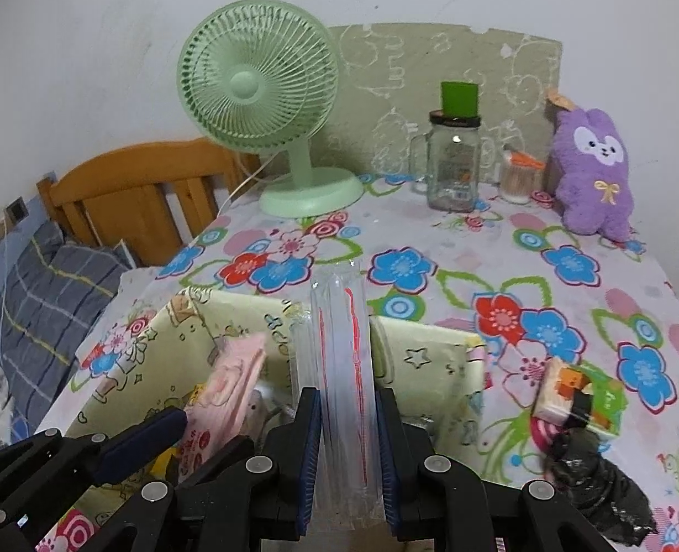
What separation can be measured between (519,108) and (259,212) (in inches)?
18.54

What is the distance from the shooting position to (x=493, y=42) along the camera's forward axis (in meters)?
0.41

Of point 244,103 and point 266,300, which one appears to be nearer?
point 266,300

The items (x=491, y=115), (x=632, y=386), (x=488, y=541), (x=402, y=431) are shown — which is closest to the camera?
(x=488, y=541)

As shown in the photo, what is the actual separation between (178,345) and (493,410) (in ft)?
0.77

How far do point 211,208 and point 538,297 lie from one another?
69.8 centimetres

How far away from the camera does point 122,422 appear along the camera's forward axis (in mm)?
161

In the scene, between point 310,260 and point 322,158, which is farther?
point 322,158

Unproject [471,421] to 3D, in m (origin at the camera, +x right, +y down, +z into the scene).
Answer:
(0.055, 0.059, 0.123)

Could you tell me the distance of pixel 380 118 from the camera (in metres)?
0.56

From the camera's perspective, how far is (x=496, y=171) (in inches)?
21.47

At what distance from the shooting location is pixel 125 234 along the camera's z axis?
88.4 centimetres

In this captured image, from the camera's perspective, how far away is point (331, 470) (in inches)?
4.30

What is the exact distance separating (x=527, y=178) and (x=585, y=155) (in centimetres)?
10.6

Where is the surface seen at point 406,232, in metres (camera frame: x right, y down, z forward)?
(0.088, -0.058, 0.438)

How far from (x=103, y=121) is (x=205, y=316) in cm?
84.9

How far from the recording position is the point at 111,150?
2.417 feet

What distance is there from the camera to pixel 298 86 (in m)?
0.36

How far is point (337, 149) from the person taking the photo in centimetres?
61.9

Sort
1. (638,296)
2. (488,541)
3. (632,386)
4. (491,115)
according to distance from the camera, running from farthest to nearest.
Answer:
(491,115) > (638,296) > (632,386) > (488,541)

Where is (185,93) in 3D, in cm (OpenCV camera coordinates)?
(-20.7, -25.3, 38.1)

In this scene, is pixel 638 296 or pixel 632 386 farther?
pixel 638 296

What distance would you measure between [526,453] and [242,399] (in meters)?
0.20
